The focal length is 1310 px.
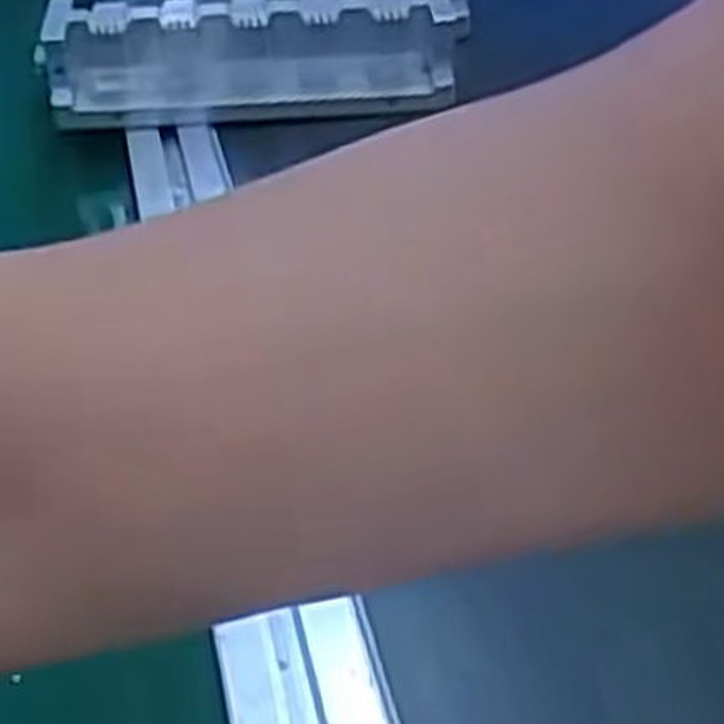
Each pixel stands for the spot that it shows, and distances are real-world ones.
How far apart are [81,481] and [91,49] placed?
434 mm

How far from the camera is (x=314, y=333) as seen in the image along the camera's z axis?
7.73 inches

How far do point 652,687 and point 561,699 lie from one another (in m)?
0.023

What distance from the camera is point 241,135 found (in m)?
0.616

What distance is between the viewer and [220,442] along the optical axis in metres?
0.204

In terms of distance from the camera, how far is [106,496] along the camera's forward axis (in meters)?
0.214

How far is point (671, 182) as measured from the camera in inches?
7.36

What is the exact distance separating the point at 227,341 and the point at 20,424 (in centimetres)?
4.2

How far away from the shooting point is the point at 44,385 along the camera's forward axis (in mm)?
213

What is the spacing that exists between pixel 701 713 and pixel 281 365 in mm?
185

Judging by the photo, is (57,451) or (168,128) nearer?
(57,451)

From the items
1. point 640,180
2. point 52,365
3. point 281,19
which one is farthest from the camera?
point 281,19

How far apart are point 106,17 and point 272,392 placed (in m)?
0.451

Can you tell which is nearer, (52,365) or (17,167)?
(52,365)

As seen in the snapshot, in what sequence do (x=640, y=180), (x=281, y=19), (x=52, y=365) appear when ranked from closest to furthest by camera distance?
1. (x=640, y=180)
2. (x=52, y=365)
3. (x=281, y=19)

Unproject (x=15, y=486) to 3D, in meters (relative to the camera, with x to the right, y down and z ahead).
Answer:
(-0.058, 0.021, 0.220)

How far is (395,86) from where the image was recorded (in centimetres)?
62.4

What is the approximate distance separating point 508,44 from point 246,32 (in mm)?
262

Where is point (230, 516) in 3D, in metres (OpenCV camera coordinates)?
(-0.021, 0.025, 0.210)

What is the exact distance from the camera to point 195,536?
0.213m

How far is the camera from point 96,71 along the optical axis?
61.7 centimetres

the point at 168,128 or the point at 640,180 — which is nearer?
the point at 640,180

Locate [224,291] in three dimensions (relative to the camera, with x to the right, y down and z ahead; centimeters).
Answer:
(-2.1, -1.1, 19.8)
